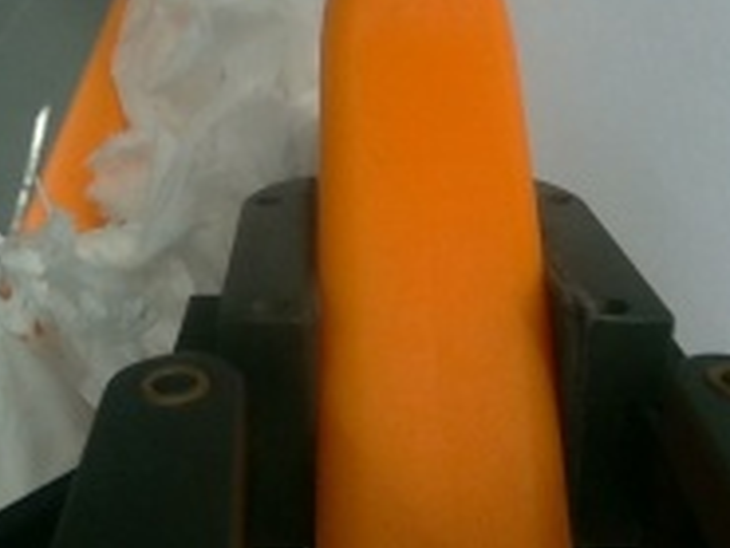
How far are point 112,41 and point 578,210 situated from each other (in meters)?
0.11

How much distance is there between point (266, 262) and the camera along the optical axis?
0.09 meters

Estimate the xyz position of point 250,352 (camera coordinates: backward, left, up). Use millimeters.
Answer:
(-78, 10, -7)

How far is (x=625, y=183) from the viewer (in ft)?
0.59

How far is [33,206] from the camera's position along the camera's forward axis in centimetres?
16.1

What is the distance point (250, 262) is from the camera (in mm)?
88

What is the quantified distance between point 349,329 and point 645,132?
0.12 meters

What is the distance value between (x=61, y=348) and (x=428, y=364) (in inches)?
3.45

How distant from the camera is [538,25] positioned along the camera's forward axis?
7.59 inches

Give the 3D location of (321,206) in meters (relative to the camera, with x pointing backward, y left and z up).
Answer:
(-0.092, 0.005, 0.007)

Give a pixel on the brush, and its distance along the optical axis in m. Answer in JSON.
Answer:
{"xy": [424, 242], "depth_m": 0.086}

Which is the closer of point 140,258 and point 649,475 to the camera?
point 649,475

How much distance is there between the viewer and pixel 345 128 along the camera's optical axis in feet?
0.31

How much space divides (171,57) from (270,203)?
7.6cm

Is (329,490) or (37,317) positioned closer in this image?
(329,490)

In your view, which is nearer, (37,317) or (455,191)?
(455,191)

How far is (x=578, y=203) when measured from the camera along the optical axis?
102 millimetres

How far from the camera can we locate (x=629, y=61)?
0.19 m
